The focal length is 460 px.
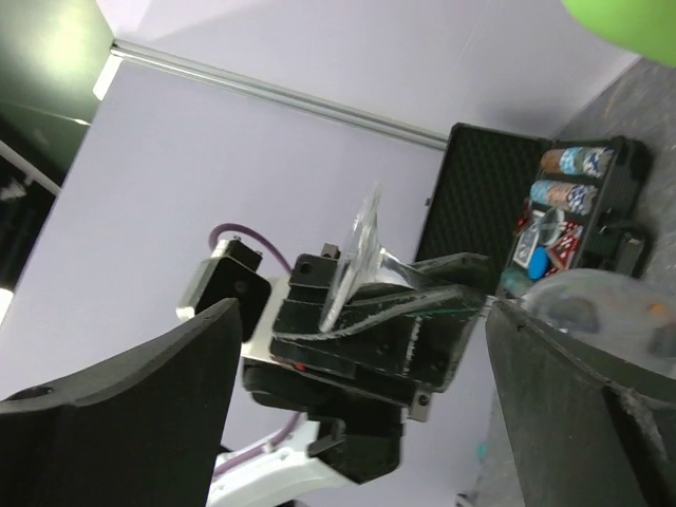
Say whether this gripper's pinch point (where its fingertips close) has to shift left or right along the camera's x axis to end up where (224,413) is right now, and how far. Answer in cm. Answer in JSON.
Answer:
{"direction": "left", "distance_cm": 4.0}

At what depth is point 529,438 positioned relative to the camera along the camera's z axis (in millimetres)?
106

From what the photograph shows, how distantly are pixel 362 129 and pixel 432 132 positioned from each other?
0.518ft

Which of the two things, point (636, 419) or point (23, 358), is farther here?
point (23, 358)

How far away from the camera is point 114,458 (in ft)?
0.25

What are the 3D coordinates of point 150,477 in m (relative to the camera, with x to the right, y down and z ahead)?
(-0.036, 0.043, 0.089)

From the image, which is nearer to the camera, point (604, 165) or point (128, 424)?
point (128, 424)

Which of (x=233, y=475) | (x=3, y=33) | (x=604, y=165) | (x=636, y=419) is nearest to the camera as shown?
(x=636, y=419)

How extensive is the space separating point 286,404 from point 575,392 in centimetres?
29.4

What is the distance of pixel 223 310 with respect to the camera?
0.13 metres

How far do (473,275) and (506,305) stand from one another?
59 millimetres

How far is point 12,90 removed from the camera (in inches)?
68.88

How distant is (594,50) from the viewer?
689 millimetres

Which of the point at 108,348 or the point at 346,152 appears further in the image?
the point at 346,152

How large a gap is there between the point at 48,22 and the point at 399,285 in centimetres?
152.0

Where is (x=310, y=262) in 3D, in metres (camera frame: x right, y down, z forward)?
(-0.015, 0.005, 0.263)

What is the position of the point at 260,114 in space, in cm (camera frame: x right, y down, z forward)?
(-16.9, -30.6, 101.8)

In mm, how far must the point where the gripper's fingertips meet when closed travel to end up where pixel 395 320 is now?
81

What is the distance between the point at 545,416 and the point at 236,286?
0.21 m

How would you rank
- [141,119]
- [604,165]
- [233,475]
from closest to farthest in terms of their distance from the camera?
[233,475] → [604,165] → [141,119]

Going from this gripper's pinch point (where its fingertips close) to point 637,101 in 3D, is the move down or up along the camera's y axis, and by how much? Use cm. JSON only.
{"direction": "up", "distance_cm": 23.2}

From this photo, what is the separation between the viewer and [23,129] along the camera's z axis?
2030 millimetres

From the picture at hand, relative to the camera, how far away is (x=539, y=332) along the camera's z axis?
0.11m

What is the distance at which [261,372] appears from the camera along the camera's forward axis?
13.00 inches

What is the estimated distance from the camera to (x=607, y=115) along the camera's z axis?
2.239 feet

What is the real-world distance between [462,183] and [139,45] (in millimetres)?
742

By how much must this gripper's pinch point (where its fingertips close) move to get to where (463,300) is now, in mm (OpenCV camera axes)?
(43, 2, 34)
